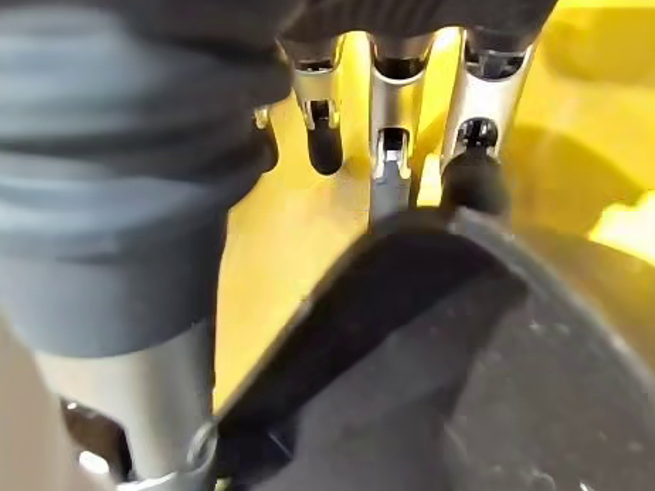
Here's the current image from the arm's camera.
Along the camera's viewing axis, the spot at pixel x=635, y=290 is 8 centimeters out.
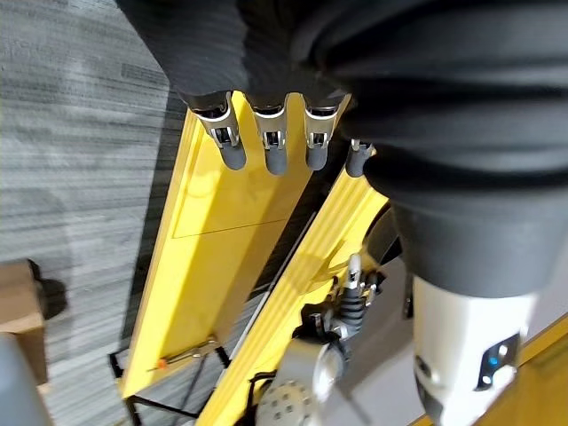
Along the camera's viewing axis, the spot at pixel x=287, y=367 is 28 centimeters out.
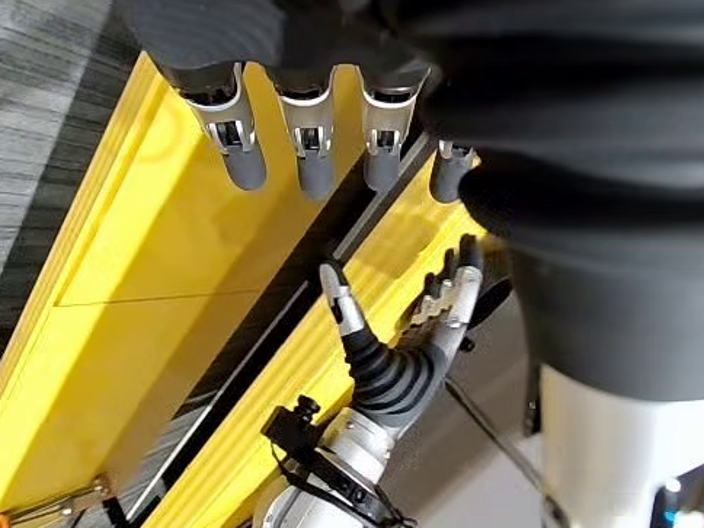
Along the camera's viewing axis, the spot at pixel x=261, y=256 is 100 centimeters out.
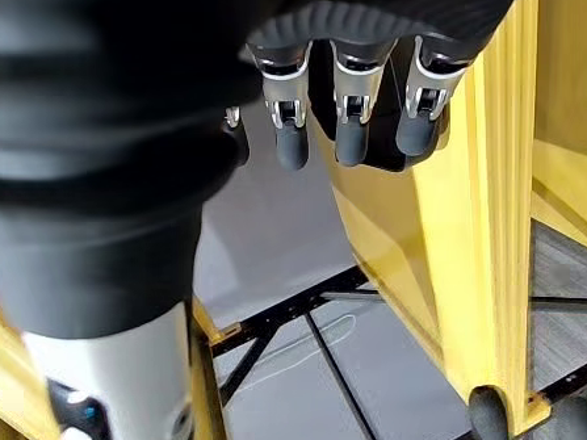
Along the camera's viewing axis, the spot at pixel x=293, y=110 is 16 centimeters out.
